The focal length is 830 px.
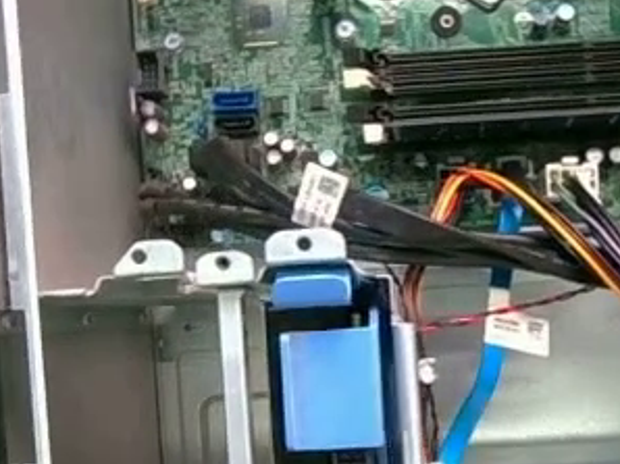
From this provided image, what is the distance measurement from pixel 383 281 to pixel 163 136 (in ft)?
0.531

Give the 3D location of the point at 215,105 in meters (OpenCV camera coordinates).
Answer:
(-0.035, -0.047, 0.323)

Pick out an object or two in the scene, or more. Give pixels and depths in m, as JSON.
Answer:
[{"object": "disk", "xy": [331, 383], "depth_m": 0.177}]

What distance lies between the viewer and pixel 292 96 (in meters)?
0.326

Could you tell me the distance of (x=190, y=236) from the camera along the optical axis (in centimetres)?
32.2

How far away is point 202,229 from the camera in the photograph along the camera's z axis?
1.045ft

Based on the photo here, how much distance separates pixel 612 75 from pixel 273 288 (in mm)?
192

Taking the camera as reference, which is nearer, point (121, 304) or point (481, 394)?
point (481, 394)

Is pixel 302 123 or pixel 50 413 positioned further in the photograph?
pixel 302 123

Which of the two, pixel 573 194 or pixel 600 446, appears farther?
pixel 600 446

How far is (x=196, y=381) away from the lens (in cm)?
33.5

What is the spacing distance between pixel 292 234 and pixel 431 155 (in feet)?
0.490

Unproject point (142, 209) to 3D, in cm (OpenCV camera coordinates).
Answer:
(-6.2, -0.8, 32.0)

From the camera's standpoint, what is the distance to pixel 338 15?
1.073ft

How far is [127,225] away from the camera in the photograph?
30.8 cm

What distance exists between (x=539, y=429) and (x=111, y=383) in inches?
6.58

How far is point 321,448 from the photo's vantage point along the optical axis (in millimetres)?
175

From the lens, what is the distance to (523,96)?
31.3 centimetres
